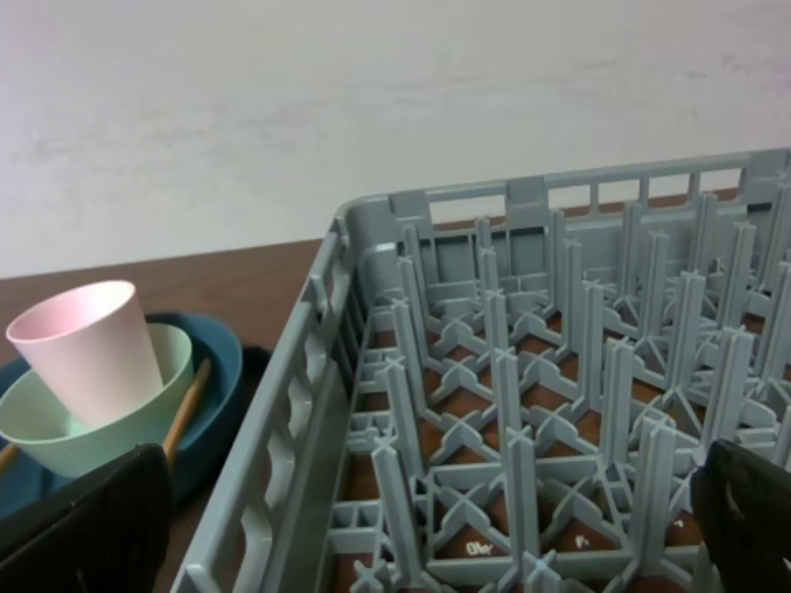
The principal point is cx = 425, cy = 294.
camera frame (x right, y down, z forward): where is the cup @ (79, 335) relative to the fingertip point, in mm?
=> (-203, -11, 217)
